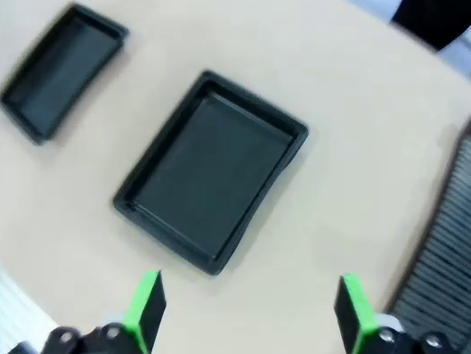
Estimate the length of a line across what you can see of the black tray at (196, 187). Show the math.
Actual span ≈ 18.5 cm
Opposite edges: (162, 242), (255, 96)
Span in pixels = √((255 - 162)² + (242 - 96)²) = 173 px
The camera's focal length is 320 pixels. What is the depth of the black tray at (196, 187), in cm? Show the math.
Depth = focal length · actual span / span in pixels = 320 · 18.5 / 173 = 34.2 cm
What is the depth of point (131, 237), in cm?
34.9
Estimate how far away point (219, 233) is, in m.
0.344
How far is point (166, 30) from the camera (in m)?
0.385
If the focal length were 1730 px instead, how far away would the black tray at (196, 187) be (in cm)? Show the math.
Depth = focal length · actual span / span in pixels = 1730 · 18.5 / 173 = 185.0 cm
